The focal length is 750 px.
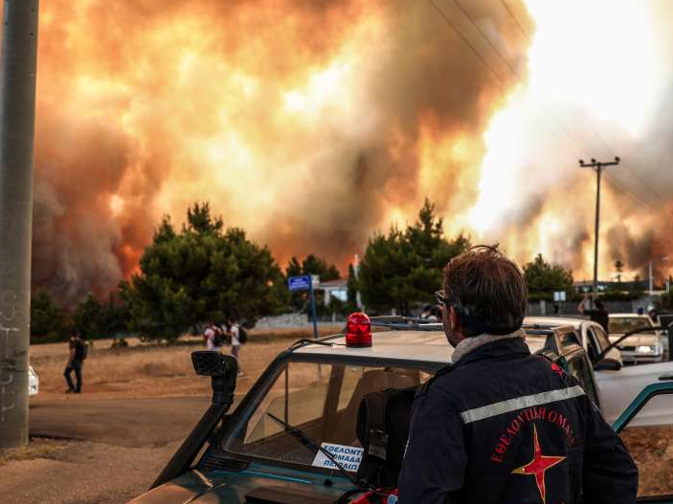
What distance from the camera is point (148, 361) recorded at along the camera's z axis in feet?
89.6

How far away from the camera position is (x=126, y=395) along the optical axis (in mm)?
17412

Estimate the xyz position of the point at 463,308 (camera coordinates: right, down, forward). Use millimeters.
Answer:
(343, 152, 2018)

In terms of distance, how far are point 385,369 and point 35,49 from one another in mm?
7636

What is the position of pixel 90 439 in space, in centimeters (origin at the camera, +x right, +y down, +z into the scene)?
(-327, 250, 1005)

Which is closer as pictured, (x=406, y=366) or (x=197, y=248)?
(x=406, y=366)

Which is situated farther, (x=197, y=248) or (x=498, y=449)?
(x=197, y=248)

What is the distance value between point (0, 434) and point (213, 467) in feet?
20.9

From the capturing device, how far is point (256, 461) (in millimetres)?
3646

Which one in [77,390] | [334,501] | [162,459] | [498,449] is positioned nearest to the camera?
[498,449]

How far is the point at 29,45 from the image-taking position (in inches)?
368

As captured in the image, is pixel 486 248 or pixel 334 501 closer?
pixel 486 248

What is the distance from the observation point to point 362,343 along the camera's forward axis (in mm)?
4059

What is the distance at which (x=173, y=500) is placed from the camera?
3.25 meters

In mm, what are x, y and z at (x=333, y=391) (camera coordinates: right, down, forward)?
(-16, 801, 4306)

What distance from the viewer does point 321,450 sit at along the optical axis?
3.60 metres

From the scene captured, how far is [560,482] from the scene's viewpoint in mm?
1964

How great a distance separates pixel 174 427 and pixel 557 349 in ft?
26.7

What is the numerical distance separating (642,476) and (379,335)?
3.65 metres

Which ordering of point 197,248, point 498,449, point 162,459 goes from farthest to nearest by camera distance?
point 197,248
point 162,459
point 498,449

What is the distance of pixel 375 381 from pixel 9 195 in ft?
22.4

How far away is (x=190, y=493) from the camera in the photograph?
10.9 ft

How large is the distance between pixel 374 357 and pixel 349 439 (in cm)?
44
